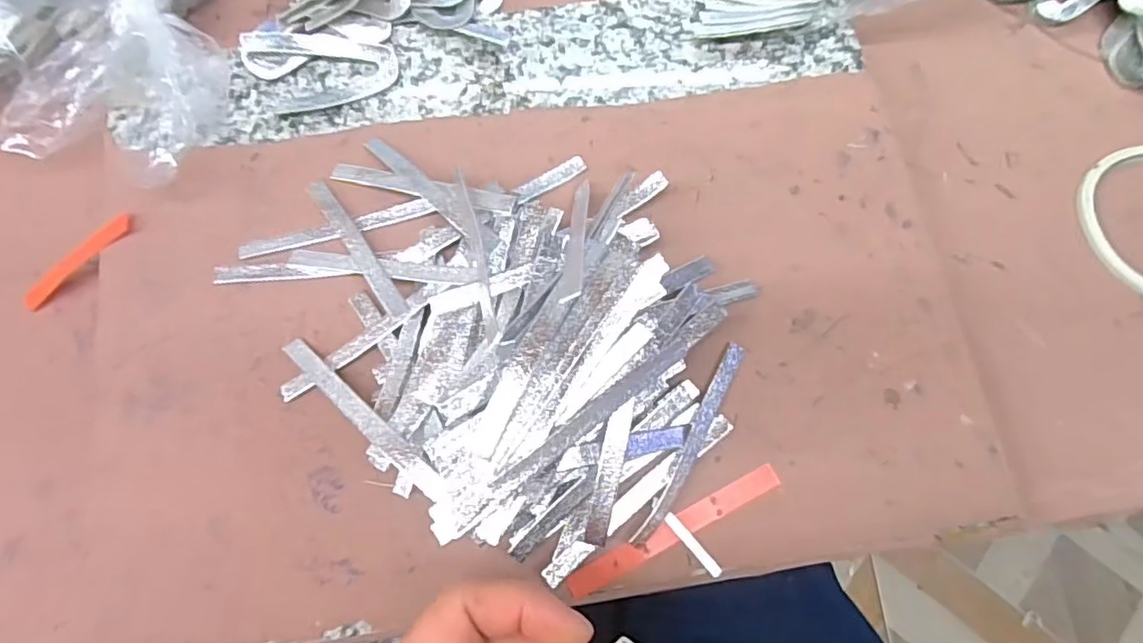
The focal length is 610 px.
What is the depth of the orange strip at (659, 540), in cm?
26.0
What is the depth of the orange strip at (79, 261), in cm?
30.1
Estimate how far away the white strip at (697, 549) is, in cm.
25.8
